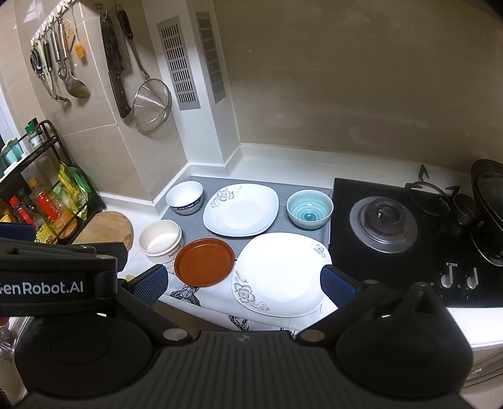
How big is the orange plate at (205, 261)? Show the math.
Real size ≈ 14.8 cm
Edge pixels: (174, 262), (234, 262)
Size in the image = 234 - 174 = 60 px
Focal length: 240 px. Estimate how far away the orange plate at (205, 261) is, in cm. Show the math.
Depth = focal length · real size / size in the image = 240 · 14.8 / 60 = 59.2 cm
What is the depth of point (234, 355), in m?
0.050
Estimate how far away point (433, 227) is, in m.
0.509
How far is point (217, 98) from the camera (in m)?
0.667
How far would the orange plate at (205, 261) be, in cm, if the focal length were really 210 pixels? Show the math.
Depth = focal length · real size / size in the image = 210 · 14.8 / 60 = 51.8 cm
